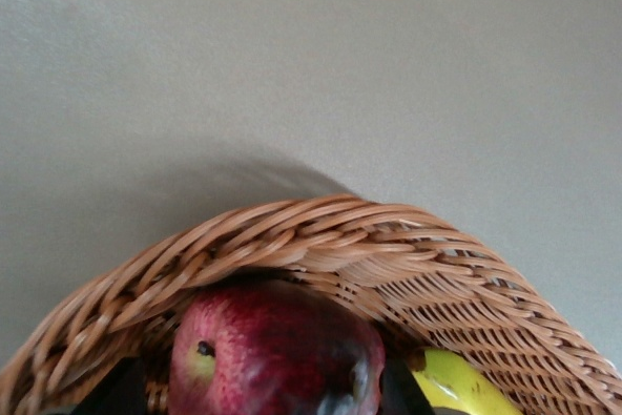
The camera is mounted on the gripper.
Coming at the banana from the side opposite the apple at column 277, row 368: is that the left or right in the camera image? Format: JSON
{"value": "right"}

To move the banana away from the middle of the image, do I slide it left or right? Format: JSON
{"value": "right"}

